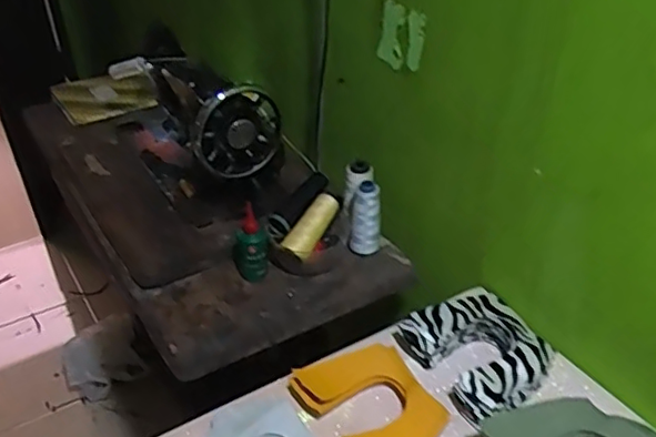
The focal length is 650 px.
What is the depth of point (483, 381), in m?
0.75
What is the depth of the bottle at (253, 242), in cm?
91.0
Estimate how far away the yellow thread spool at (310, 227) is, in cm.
93.4
